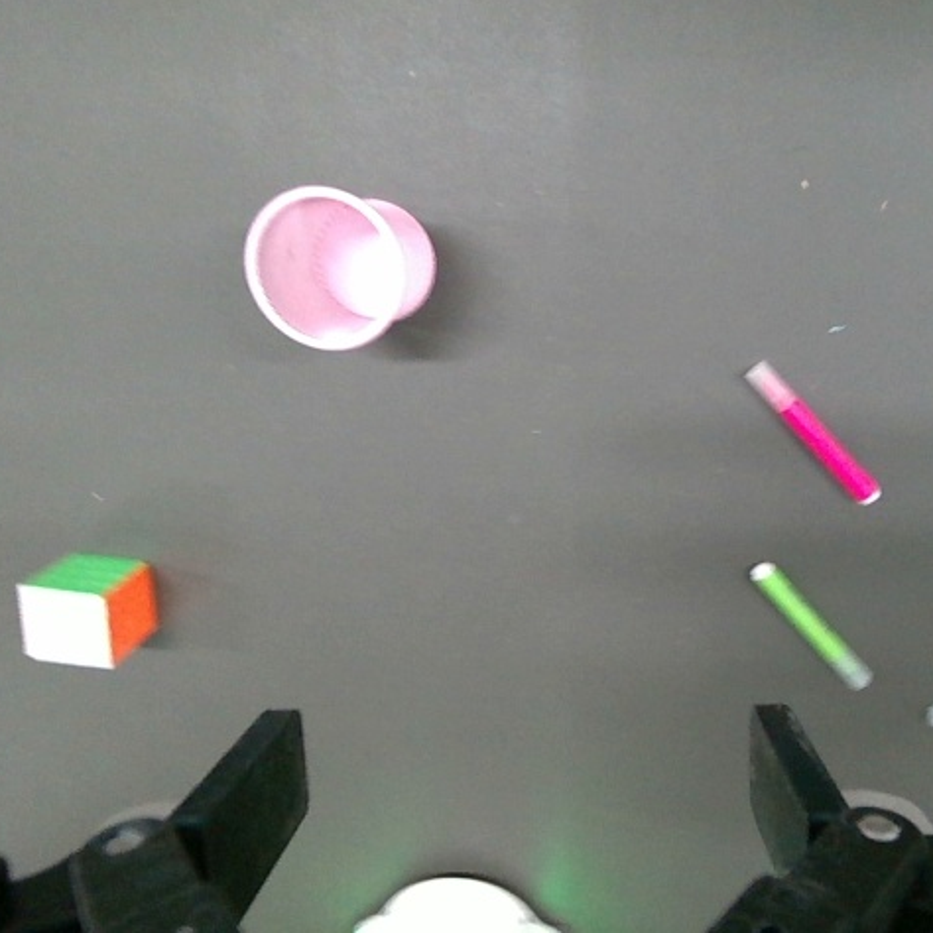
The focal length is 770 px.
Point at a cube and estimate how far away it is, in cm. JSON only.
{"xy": [89, 609], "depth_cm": 54.9}
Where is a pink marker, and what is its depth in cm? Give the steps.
Location: (855, 479)
Opposite edges: (752, 367), (873, 499)
Span in pixels = √((873 − 752)² + (499 − 367)²) = 179 px
Actual span ≈ 13.1 cm
Depth = focal length × actual span ÷ span in pixels = 770 × 13.1 ÷ 179 = 56.4 cm
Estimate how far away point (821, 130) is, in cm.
48.6
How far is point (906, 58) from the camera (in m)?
0.47
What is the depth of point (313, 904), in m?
0.70
